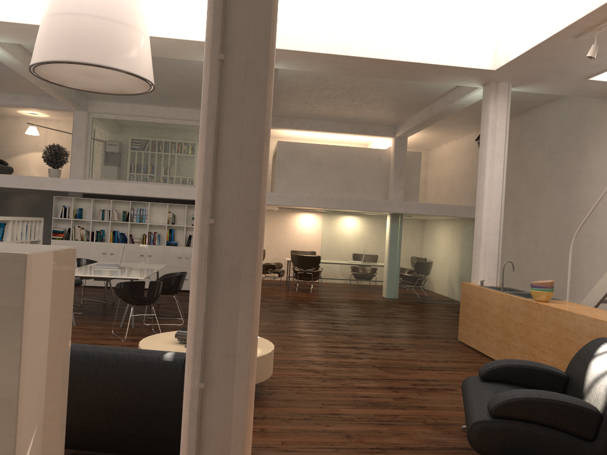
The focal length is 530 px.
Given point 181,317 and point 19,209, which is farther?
point 19,209

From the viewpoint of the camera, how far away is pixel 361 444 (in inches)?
200

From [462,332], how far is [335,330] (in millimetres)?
2468

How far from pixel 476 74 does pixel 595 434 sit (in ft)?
22.9

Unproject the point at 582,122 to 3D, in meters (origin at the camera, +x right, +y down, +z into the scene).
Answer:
(5.89, -2.20, 11.07)

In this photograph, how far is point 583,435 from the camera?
13.5 feet

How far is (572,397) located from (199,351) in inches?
124

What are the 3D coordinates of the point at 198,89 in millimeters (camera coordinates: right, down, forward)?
(-2622, -3449, 13099)

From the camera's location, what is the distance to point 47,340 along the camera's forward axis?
80.6 inches

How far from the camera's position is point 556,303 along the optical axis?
7.67m

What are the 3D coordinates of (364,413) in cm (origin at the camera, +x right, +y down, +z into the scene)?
(68, 210, 592)

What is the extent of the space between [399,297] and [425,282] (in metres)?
0.91

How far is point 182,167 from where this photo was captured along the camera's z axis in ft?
51.4

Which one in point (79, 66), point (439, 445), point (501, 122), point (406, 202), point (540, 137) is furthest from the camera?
point (406, 202)

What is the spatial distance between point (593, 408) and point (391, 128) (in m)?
12.8

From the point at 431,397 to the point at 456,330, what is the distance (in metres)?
5.08

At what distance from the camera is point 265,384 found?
680cm

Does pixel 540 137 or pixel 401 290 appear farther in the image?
pixel 401 290

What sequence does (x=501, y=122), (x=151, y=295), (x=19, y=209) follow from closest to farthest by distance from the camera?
(x=151, y=295) → (x=501, y=122) → (x=19, y=209)

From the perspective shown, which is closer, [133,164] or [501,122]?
[501,122]

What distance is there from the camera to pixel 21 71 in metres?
11.2

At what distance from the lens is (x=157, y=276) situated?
12595mm

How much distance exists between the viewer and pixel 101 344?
835 centimetres
